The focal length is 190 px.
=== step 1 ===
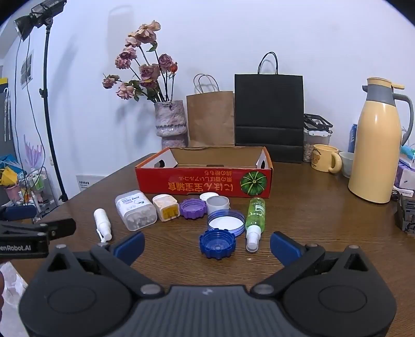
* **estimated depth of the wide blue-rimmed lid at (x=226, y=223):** 0.345 meters
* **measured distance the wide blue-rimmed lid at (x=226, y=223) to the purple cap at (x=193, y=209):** 0.071 meters
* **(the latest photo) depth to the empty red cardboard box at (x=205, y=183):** 0.441 meters
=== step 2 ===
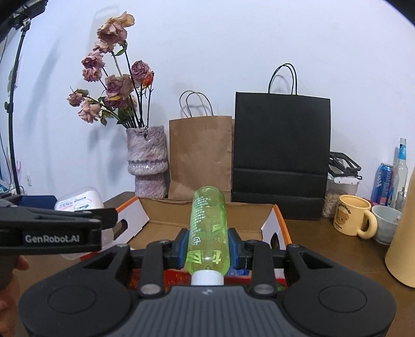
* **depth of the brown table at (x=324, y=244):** 0.360 meters
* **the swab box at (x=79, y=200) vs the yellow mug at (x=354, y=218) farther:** The yellow mug
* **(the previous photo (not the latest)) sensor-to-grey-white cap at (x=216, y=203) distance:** 0.390 meters
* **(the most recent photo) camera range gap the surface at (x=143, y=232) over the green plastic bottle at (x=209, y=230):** 0.301 meters
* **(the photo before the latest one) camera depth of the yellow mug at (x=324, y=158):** 0.556 meters
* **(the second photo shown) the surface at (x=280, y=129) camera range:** 0.445 meters
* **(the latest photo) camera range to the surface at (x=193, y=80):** 0.564 meters
